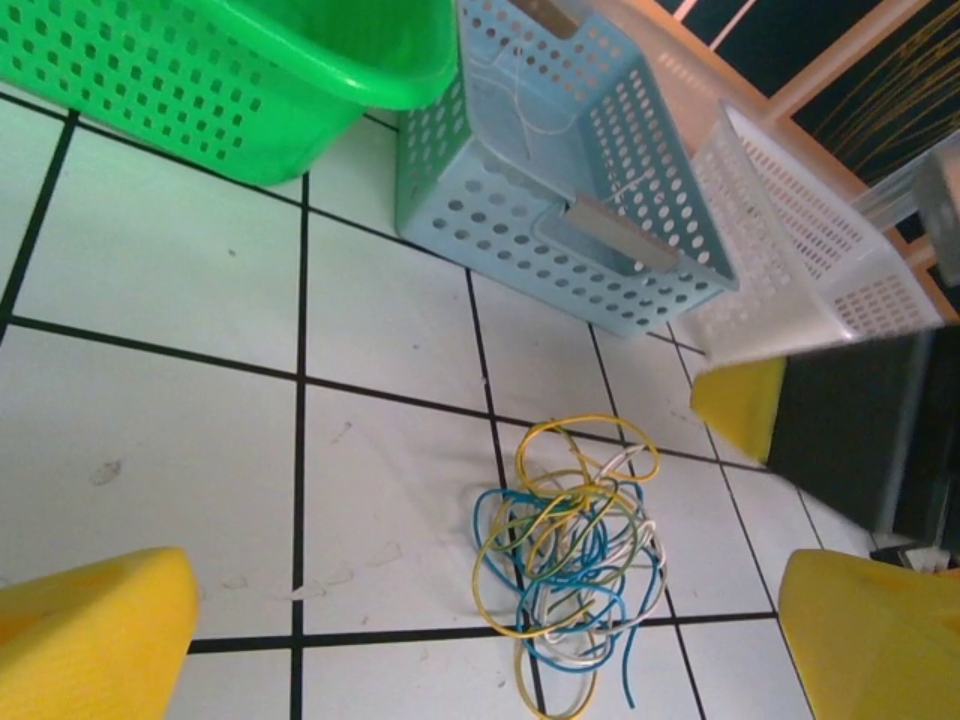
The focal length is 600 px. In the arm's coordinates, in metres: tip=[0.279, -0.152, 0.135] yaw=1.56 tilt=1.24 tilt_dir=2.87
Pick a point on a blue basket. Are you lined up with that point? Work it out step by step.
Blue basket: at (545, 176)
Spot straight below the gripper: (225, 700)
Offset right in the picture: about 0.064 m
Offset up in the picture: about 0.216 m
Picture right, in the arm's axes = (cos(yaw), sin(yaw)) = (cos(1.56), sin(1.56)) = (0.011, 1.000)
Picture up, in the arm's axes = (-sin(yaw), cos(yaw)) = (-1.000, 0.011)
Move = offset right * picture right + offset up * picture up = 0.064 * (0.011, 1.000) + 0.216 * (-1.000, 0.011) = (-0.215, 0.066) m
Goal = tip + move = (0.279, -0.152) + (-0.215, 0.066) = (0.064, -0.086) m
Length of the move = sqrt((-0.215)^2 + 0.066^2) = 0.225 m
Lined up (within 0.02 m)? 0.225 >= 0.02, so no
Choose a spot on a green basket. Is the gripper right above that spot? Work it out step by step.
Green basket: at (242, 86)
Spot straight below the gripper: (225, 700)
Offset right in the picture: about -0.067 m (measured parallel to the ground, though from here the point appears right of the landing spot)
Offset up in the picture: about 0.186 m
Picture right, in the arm's axes = (cos(yaw), sin(yaw)) = (cos(1.56), sin(1.56)) = (0.011, 1.000)
Picture up, in the arm's axes = (-sin(yaw), cos(yaw)) = (-1.000, 0.011)
Move = offset right * picture right + offset up * picture up = -0.067 * (0.011, 1.000) + 0.186 * (-1.000, 0.011) = (-0.187, -0.065) m
Goal = tip + move = (0.279, -0.152) + (-0.187, -0.065) = (0.092, -0.217) m
Length of the move = sqrt((-0.187)^2 + (-0.065)^2) = 0.198 m
Lined up (within 0.02 m)? 0.198 >= 0.02, so no
